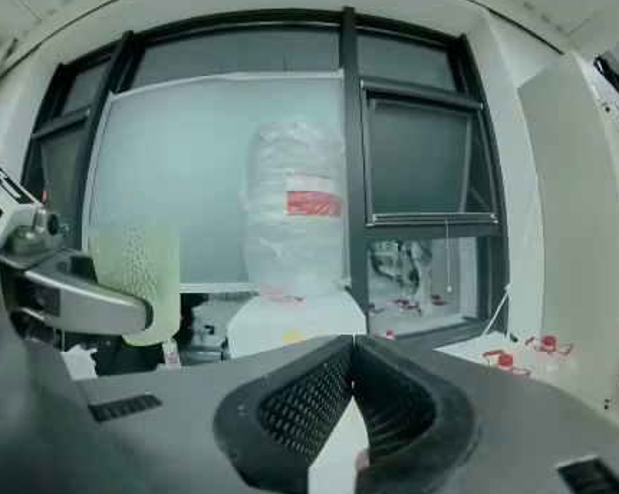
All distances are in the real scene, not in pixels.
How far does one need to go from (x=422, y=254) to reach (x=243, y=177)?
1253 mm

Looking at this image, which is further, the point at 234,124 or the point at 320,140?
the point at 234,124

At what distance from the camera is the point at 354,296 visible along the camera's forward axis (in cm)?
100.9

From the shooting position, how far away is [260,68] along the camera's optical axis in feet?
3.847

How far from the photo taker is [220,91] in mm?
1109

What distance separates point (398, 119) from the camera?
1.113 meters

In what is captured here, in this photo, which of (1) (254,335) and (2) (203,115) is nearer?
(1) (254,335)

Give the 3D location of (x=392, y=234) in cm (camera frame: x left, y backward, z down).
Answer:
(-40.8, -101.5, -5.8)

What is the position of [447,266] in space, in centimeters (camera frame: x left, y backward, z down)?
(-100.4, -139.7, 15.9)

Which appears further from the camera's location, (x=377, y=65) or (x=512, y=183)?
(x=377, y=65)

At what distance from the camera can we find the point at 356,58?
0.989 m

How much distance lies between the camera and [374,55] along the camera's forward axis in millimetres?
1158

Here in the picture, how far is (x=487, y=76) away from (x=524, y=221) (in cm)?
101.3

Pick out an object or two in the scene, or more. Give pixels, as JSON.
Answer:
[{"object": "white water dispenser", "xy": [292, 318]}, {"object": "big clear bottle", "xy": [298, 207]}, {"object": "cup", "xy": [138, 277]}]

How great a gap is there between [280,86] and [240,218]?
0.800 metres

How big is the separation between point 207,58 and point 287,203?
1538 mm

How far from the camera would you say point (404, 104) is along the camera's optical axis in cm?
106.9

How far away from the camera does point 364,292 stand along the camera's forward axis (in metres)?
1.005
